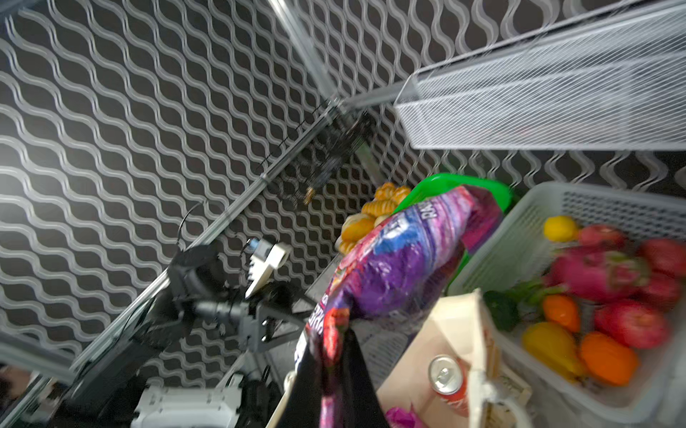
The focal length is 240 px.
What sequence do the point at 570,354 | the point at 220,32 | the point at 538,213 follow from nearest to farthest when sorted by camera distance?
the point at 570,354 → the point at 538,213 → the point at 220,32

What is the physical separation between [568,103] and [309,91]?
67.5 cm

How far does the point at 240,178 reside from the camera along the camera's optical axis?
738 mm

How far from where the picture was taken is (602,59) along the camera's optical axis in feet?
1.034

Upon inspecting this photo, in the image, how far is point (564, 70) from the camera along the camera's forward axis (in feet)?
1.135

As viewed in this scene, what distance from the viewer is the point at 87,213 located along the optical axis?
571mm

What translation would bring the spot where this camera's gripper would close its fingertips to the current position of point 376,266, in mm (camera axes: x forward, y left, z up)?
(7, -20, 27)

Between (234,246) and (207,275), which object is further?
(234,246)

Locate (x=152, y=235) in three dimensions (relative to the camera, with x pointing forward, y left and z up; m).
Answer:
(0.648, 0.481, -0.071)

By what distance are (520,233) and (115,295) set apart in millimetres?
1006

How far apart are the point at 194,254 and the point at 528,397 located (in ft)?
1.947

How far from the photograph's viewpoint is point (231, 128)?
70.1 centimetres

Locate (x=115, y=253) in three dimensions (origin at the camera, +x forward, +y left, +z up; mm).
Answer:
(614, 550, -111)

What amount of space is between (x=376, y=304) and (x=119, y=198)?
0.740 metres

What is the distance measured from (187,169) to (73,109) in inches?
9.51

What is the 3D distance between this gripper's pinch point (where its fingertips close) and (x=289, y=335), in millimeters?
288

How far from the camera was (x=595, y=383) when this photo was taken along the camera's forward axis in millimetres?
350

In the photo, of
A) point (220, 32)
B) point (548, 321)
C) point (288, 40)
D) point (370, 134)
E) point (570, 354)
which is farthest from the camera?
point (370, 134)

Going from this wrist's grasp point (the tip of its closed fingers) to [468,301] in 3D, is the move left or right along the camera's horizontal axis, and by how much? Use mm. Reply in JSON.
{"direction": "right", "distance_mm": 171}

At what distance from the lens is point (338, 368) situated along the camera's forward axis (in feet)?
0.250

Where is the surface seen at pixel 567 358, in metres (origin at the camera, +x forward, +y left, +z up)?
(0.356, -0.352, -0.210)

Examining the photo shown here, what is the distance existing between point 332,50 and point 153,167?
0.584 m

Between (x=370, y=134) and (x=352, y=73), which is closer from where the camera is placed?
(x=352, y=73)

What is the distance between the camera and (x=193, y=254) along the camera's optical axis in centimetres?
37.2

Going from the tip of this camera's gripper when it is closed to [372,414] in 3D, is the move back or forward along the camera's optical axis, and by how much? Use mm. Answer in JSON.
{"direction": "back", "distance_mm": 37}

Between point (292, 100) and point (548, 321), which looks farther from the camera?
point (292, 100)

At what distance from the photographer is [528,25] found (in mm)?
382
